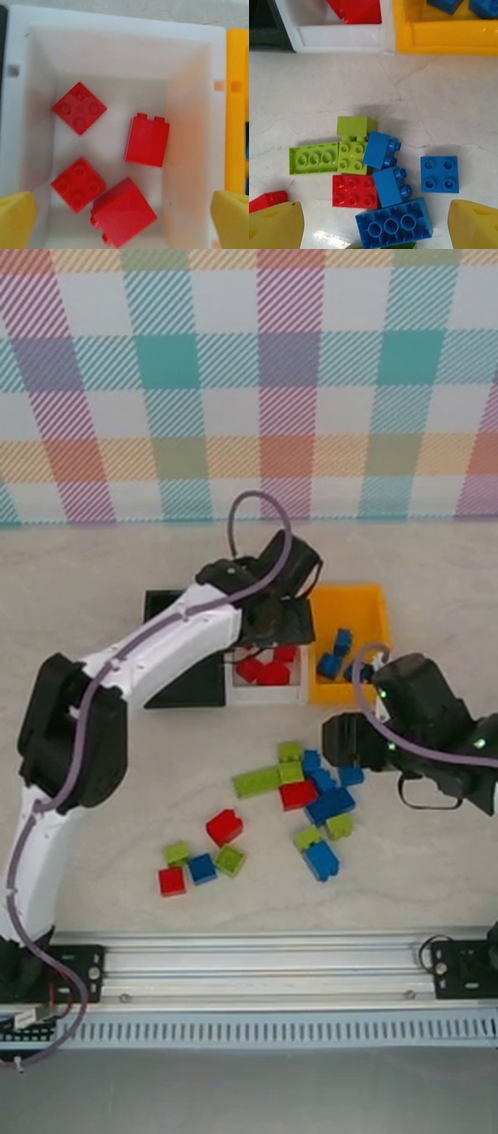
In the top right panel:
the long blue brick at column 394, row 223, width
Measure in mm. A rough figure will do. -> 32 mm.
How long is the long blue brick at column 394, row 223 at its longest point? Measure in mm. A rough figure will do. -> 66 mm.
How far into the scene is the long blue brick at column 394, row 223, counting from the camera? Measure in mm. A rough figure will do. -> 211 mm.
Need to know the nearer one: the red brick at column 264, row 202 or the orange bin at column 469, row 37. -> The orange bin.
